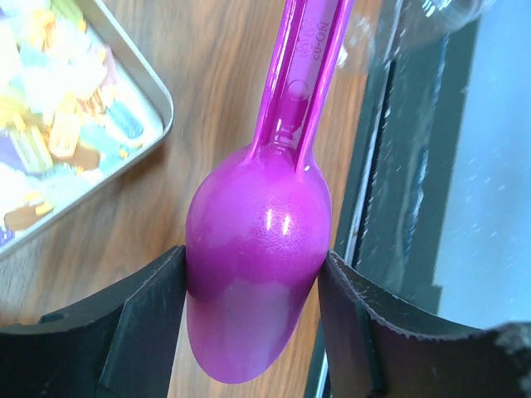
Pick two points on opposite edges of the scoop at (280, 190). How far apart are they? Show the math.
Actual size ≈ 4.8 cm
Edges: (201, 183), (329, 195)
Size in the image = √((329 − 201)² + (195 − 183)²) = 129 px
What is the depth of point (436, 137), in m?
0.367
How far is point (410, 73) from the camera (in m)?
0.351
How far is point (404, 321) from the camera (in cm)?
7.1
